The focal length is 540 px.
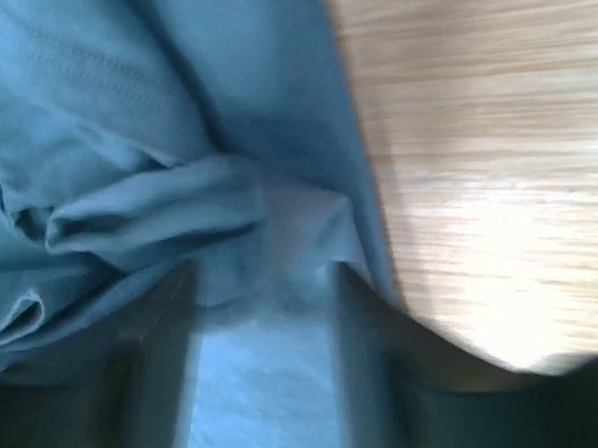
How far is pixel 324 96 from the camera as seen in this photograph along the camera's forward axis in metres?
0.159

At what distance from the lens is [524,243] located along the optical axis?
6.58 inches

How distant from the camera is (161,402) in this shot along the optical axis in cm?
10.9

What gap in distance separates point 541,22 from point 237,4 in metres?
0.078

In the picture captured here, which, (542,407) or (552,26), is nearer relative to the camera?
(542,407)

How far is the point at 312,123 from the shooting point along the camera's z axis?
0.164m

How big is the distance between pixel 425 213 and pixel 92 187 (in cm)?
11.8

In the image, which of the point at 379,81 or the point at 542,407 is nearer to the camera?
the point at 542,407

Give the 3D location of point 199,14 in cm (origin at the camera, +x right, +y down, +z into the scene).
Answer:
(-2.9, -6.0, 15.1)

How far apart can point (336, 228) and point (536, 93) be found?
0.066m

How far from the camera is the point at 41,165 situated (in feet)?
0.668

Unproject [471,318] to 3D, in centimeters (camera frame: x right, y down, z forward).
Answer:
(6.0, 3.3, 19.2)

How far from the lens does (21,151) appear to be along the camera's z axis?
0.205 metres

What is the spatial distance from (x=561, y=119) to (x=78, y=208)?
5.99 inches

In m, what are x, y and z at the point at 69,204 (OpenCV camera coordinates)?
(-0.082, -0.007, 0.187)

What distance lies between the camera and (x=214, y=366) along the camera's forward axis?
8.83 inches

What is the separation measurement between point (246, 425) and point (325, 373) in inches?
2.33

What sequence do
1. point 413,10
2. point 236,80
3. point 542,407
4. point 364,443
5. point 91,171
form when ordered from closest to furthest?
1. point 542,407
2. point 364,443
3. point 413,10
4. point 236,80
5. point 91,171

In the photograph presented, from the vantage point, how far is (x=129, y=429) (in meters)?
0.086

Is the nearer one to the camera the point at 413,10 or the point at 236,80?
the point at 413,10

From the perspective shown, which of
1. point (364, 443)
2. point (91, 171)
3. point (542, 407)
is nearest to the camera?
point (542, 407)

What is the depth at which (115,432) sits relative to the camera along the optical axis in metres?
0.079

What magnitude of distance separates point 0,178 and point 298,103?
0.443 ft
